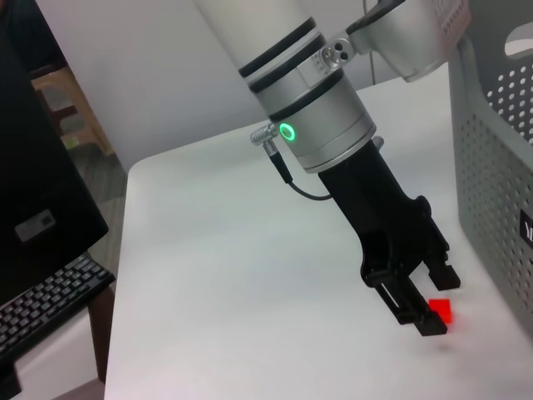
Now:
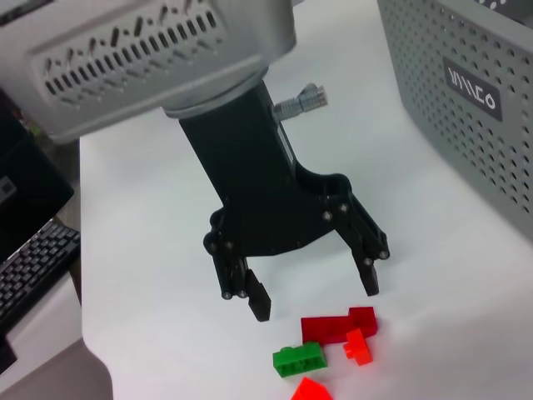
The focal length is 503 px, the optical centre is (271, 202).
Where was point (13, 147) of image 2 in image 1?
[61, 182]
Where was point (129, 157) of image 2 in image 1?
[174, 216]
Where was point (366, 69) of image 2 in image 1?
[422, 173]
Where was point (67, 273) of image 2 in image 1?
[85, 309]
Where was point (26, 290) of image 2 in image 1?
[42, 320]
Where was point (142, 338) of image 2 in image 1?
out of view
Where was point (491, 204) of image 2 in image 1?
out of view
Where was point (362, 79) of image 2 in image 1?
[418, 183]
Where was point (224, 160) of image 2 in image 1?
moved
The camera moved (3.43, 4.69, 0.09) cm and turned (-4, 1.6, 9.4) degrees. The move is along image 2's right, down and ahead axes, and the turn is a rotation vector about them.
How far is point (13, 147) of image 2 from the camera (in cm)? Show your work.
Match in image 1: (61, 182)
Lens distortion: small
With the camera's turn undone = (61, 182) rotated by (4, -1.6, -9.4) degrees = (40, 183)
Shift in y = 183 - 147 = 36 px
Pixels from centre = 183 - 202 = -19 px
Depth = (focal length * move down - pixels from centre * move ahead) / shift = (503 * 4.69 - (-19) * 0.09) / 36 = (2359.07 - (-1.71)) / 36 = 2360.78 / 36 = 65.6 cm
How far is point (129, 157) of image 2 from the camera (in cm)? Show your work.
Match in image 1: (174, 216)
Lens distortion: small
With the camera's turn undone = (174, 216) rotated by (4, -1.6, -9.4) degrees = (160, 198)
Shift in y = 198 - 157 = 41 px
Pixels from centre = 198 - 202 = -4 px
Depth = (focal length * move down - pixels from centre * move ahead) / shift = (503 * 4.69 - (-4) * 0.09) / 41 = (2359.07 - (-0.36)) / 41 = 2359.43 / 41 = 57.5 cm
